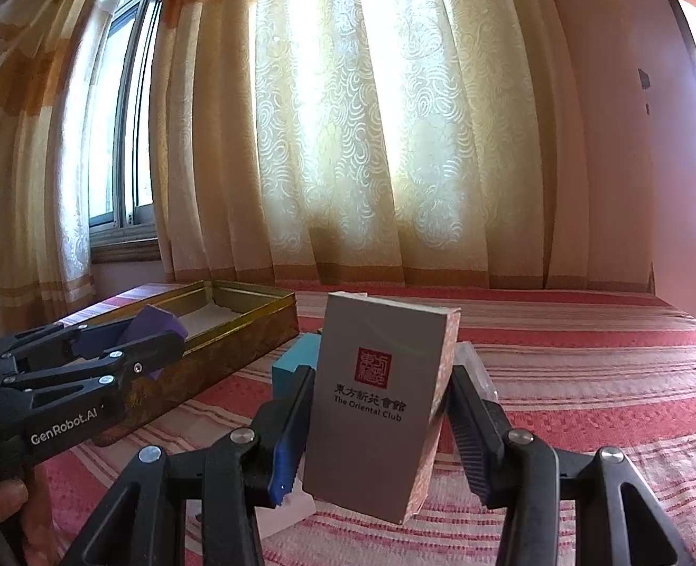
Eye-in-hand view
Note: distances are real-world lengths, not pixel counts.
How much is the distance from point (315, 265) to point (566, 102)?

My estimate is 54.6 cm.

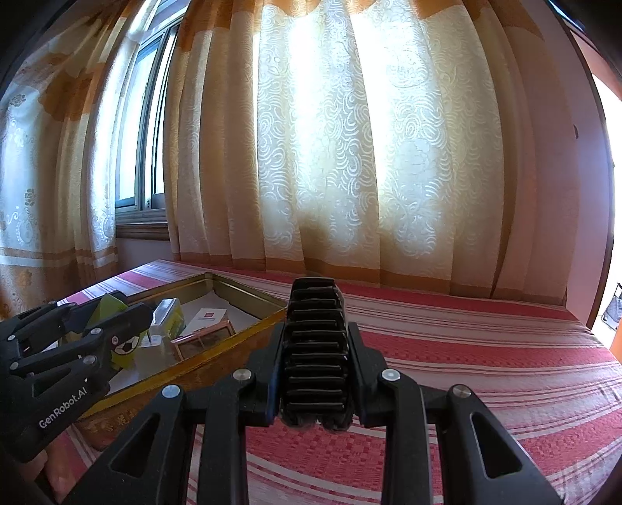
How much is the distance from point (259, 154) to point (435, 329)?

My estimate is 45.9 cm.

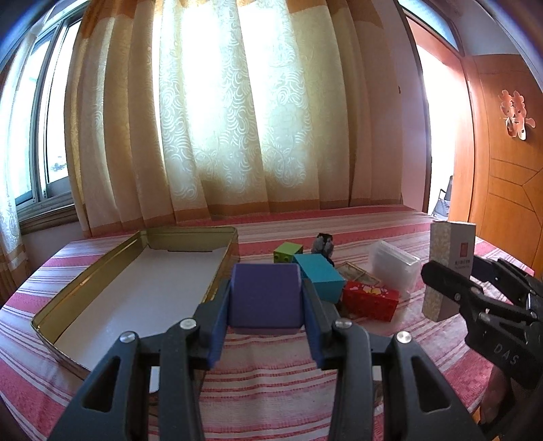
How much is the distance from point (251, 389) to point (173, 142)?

My estimate is 49.0 cm.

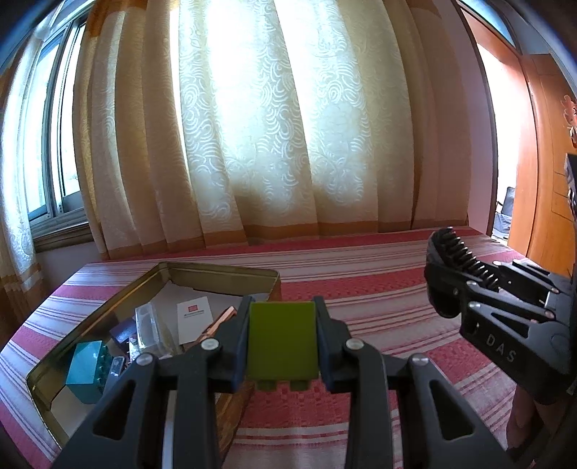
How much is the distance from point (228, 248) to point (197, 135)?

My estimate is 24.6 cm.

